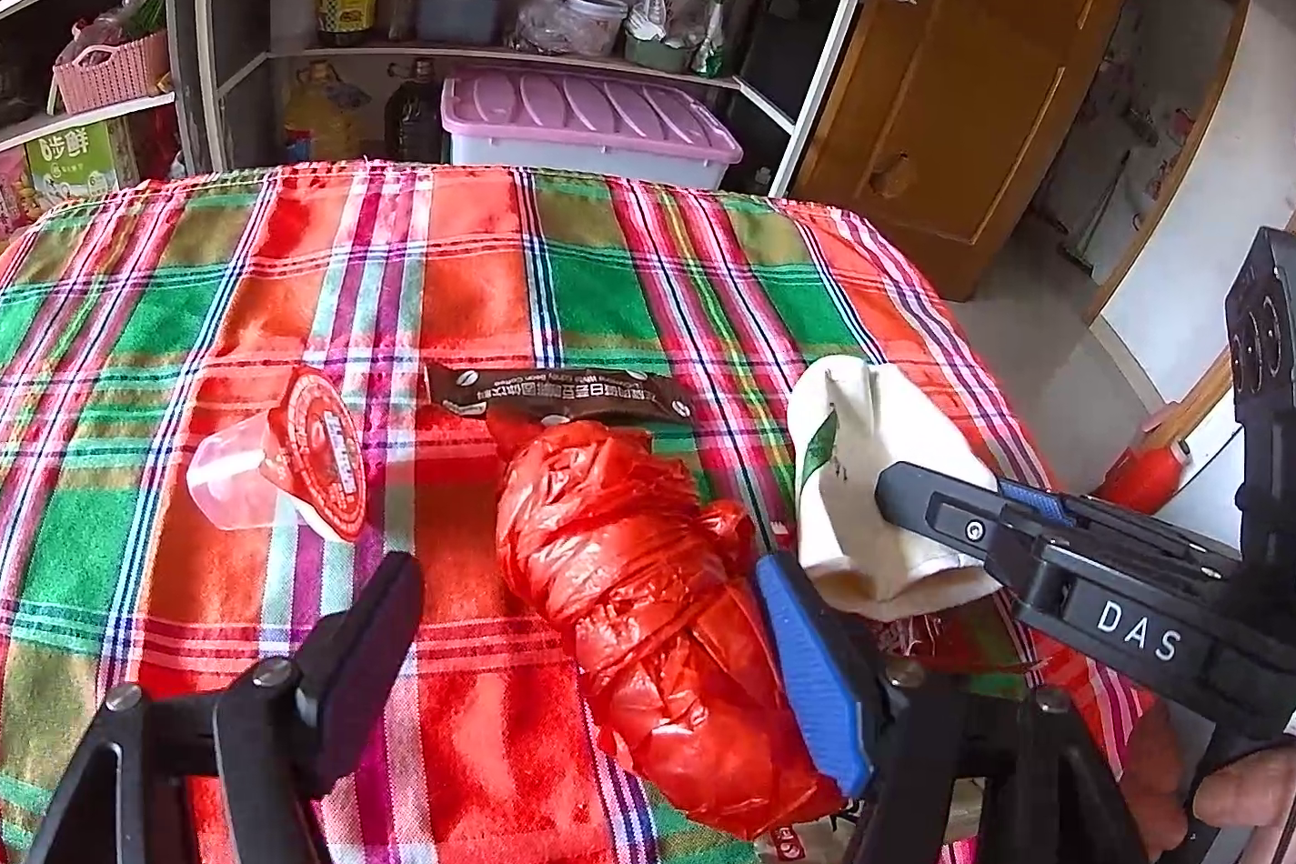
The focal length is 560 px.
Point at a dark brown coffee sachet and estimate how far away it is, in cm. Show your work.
Position in the image: (558, 400)
Endpoints: (429, 393), (688, 398)
Span in pixels = √((688 - 429)² + (398 - 393)²) = 259 px
Physical span ≈ 8.9 cm
Depth = focal length × physical span / span in pixels = 560 × 8.9 / 259 = 19.2 cm
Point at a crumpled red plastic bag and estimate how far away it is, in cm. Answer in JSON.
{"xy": [649, 605], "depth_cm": 9.7}
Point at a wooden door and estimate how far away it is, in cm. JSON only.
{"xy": [986, 41], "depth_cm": 76.7}
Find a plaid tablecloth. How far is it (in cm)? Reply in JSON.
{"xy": [140, 332], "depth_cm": 17.3}
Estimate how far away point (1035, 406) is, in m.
1.19
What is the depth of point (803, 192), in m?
1.07
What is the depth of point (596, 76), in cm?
104.1
